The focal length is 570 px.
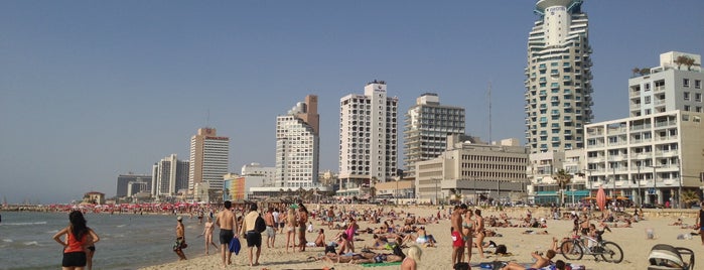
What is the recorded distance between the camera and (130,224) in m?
72.6

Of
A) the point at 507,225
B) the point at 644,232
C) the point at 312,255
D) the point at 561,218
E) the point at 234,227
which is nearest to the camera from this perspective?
the point at 234,227

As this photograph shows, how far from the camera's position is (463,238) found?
45.5ft

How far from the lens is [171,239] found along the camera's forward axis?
37062mm

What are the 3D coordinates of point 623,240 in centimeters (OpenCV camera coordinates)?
(1191, 461, 2486)

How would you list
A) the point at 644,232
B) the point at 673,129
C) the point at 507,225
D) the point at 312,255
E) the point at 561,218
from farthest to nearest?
the point at 673,129 > the point at 561,218 > the point at 507,225 > the point at 644,232 > the point at 312,255

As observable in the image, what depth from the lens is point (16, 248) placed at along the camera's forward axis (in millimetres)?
32406

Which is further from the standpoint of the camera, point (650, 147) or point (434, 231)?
point (650, 147)

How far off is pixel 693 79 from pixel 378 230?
64875 mm

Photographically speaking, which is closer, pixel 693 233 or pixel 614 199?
pixel 693 233

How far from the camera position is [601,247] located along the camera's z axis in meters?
15.5

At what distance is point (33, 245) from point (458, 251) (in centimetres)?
3020

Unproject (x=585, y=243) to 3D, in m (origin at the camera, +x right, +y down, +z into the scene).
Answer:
(6.48, 3.00, 15.73)

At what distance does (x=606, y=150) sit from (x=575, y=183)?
8.40 metres

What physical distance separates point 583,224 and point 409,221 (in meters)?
15.2

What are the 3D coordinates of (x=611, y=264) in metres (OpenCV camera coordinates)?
(6.88, 3.42, 15.02)

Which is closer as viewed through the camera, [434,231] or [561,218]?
[434,231]

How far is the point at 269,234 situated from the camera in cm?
2069

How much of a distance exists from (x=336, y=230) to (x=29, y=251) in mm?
19892

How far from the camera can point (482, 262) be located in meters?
15.4

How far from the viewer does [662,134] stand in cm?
6575

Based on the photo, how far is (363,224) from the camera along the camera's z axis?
166 ft

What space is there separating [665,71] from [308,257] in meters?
76.0
